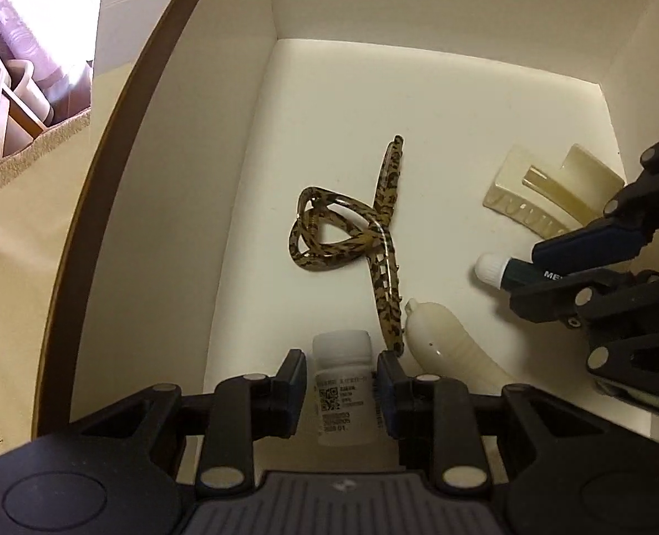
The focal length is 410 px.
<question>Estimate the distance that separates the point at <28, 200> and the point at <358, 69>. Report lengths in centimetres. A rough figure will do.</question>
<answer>59</answer>
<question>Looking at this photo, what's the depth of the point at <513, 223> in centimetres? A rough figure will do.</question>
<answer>20</answer>
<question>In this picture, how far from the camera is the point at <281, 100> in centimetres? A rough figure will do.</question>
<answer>23</answer>
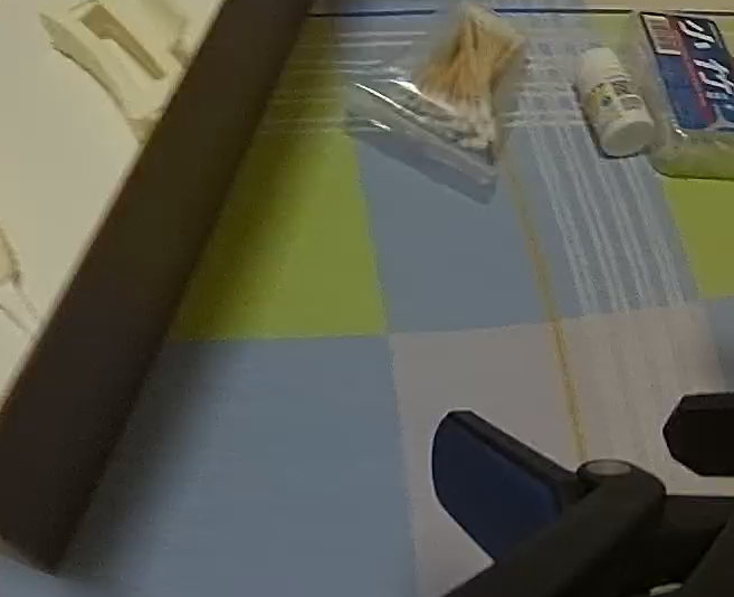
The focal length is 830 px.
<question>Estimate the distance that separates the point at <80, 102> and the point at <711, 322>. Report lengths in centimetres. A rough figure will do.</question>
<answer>30</answer>
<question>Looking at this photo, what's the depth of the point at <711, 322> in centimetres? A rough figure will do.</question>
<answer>35</answer>
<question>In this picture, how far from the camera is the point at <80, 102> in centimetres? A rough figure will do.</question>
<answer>35</answer>
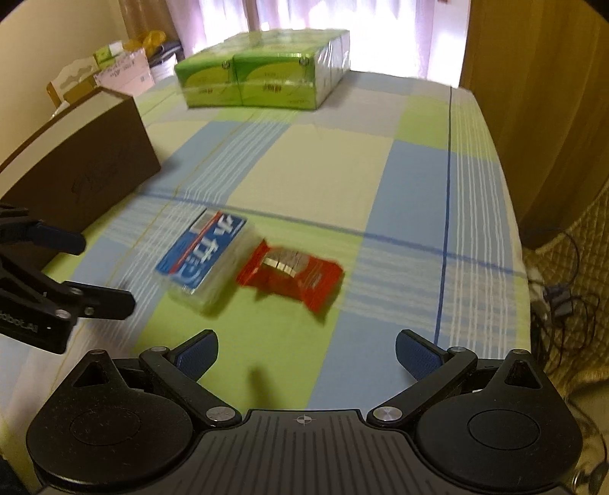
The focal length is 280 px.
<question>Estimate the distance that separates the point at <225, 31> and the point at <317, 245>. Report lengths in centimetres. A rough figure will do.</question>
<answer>156</answer>
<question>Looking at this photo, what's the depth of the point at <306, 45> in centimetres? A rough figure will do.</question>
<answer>35</answer>
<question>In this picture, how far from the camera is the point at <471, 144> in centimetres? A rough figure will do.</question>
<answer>32</answer>
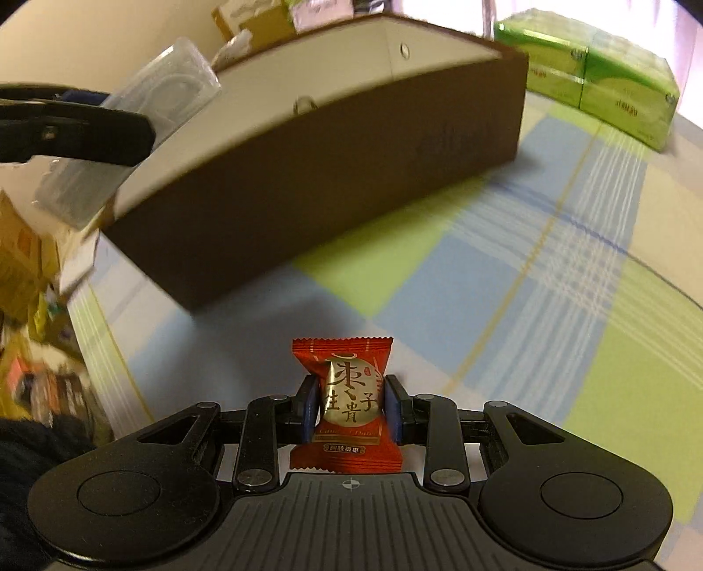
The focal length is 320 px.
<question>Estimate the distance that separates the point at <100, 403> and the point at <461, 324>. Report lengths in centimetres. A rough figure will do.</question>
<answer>32</answer>
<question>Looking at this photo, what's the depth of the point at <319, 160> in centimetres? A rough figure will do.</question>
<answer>20</answer>
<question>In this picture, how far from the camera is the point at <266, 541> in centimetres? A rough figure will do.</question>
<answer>4</answer>
